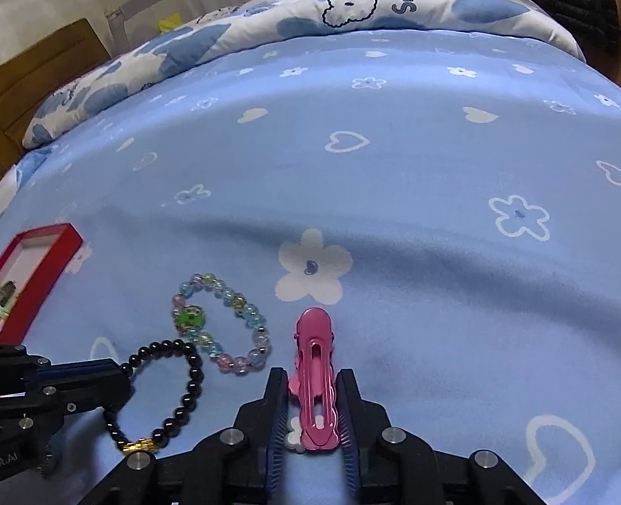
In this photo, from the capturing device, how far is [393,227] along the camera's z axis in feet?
0.570

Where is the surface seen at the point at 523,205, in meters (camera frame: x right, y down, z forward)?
(0.139, -0.036, 0.167)

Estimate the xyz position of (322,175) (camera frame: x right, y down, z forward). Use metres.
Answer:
(0.009, -0.057, 0.225)

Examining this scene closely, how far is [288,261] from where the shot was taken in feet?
0.570

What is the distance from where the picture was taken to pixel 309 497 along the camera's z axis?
0.293 ft

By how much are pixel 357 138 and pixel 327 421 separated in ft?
0.729

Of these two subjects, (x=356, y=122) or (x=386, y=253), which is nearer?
(x=386, y=253)

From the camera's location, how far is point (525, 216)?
0.526ft

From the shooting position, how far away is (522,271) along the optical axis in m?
0.133

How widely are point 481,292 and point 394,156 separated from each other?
0.133m

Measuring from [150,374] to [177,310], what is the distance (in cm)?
4.2

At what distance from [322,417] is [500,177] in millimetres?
197

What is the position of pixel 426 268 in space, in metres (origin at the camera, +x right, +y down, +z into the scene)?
(0.059, 0.007, 0.148)

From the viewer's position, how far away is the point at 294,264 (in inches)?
6.72

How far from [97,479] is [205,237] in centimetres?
17.1

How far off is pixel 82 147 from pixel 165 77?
353 millimetres

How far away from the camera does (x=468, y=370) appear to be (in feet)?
0.358

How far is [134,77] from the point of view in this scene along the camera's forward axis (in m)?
0.770

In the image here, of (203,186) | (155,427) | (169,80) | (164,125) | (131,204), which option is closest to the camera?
(155,427)

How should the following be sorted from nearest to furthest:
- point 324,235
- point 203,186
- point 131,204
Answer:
point 324,235, point 203,186, point 131,204

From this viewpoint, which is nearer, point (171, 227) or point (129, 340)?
point (129, 340)

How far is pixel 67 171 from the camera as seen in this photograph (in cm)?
48.8
